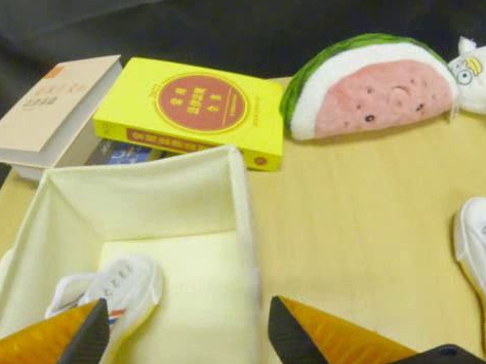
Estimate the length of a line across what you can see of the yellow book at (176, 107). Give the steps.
Actual size ≈ 26.4 cm
Endpoints: (107, 93), (282, 129)
Size in pixels = sqrt((282 - 107)^2 + (129 - 93)^2) = 179 px
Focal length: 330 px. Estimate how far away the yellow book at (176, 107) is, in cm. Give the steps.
Distance from the camera = focal length * actual size / size in pixels = 330 * 26.4 / 179 = 48.7 cm
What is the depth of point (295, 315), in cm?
12.1
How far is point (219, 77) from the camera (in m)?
0.521
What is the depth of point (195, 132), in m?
0.434
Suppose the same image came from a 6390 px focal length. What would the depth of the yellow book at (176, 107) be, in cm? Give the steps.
Distance from the camera = focal length * actual size / size in pixels = 6390 * 26.4 / 179 = 942.4 cm
